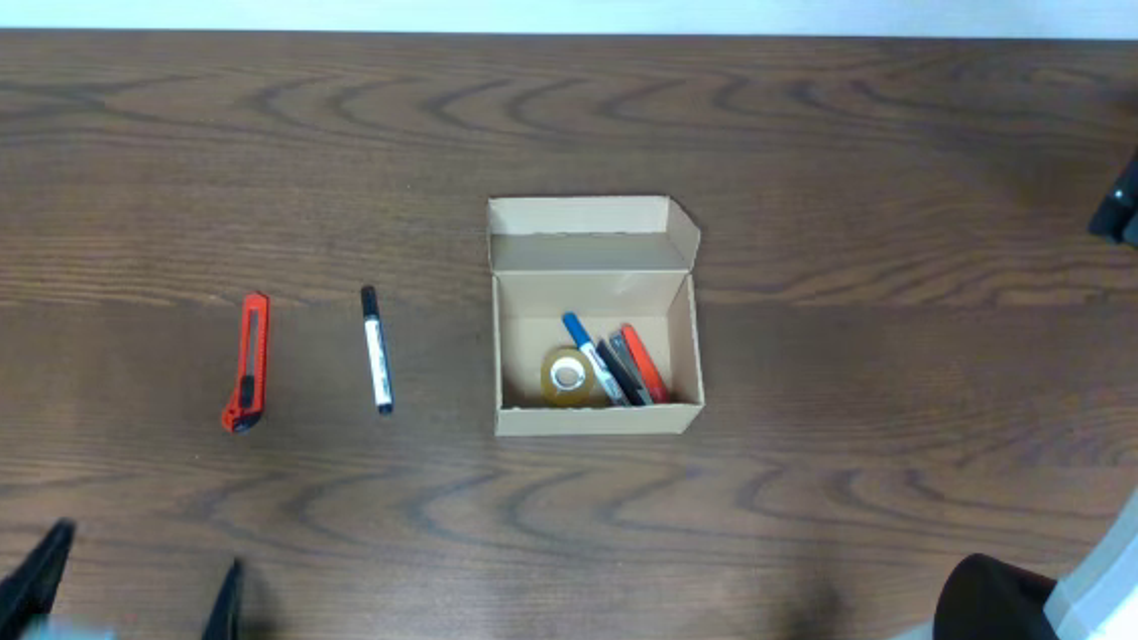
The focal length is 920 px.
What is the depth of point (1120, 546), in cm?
41.2
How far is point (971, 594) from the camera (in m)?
0.489
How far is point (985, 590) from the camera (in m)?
0.475
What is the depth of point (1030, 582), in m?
0.474
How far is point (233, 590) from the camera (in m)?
0.473
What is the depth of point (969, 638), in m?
0.475
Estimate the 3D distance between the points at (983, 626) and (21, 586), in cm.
47.9
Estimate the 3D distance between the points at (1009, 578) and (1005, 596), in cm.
1.9
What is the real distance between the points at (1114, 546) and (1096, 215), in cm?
23.2
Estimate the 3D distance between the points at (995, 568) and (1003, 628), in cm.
4.0
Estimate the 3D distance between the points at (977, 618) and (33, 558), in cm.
48.1
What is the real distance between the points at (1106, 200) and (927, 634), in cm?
28.3
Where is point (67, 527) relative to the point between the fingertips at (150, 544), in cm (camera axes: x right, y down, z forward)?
-4.4, -0.9, 0.0
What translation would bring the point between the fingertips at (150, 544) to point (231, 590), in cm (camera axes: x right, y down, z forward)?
4.7, 2.1, -1.4
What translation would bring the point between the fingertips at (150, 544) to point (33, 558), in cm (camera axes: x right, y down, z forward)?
-5.0, 0.2, -2.5
